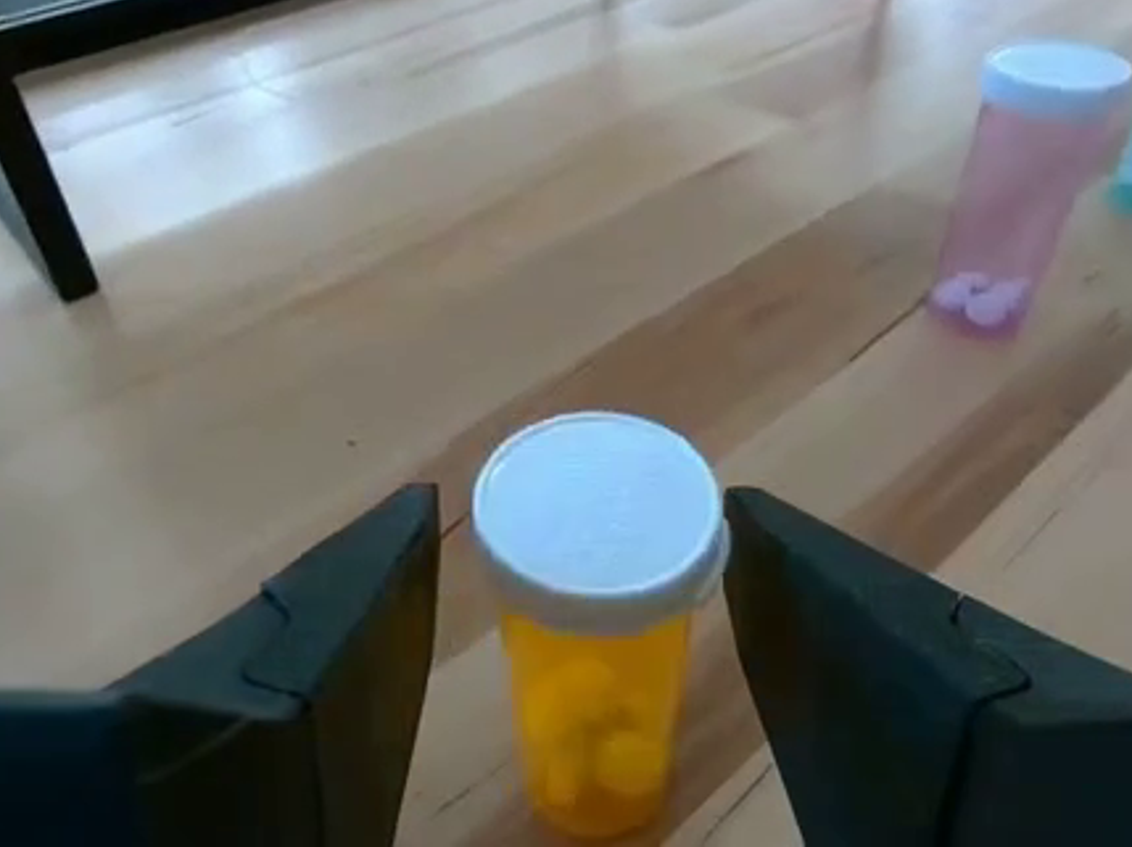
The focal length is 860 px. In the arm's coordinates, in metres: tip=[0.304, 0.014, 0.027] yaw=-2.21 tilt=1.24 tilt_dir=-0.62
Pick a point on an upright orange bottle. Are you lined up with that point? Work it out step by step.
Upright orange bottle: pixel (592, 624)
Spot straight below the gripper: (596, 528)
Gap right in the image ≈ -0.002 m
Gap up in the image ≈ -0.024 m
Image right, in the arm's axes = (cos(yaw), sin(yaw)) = (cos(-2.21), sin(-2.21)) = (-0.597, -0.803)
Image up, in the arm's axes = (-sin(yaw), cos(yaw)) = (0.803, -0.597)
Move = gap right × image right + gap up × image up = -0.002 × (-0.597, -0.803) + (-0.024) × (0.803, -0.597) = (-0.018, 0.016) m
Target = tip + move = (0.304, 0.014) + (-0.018, 0.016) = (0.286, 0.030) m
Distance to move = √((-0.018)² + 0.016²) = 0.024 m
Lined up (within 0.02 m)? 0.024 ≥ 0.02, so no
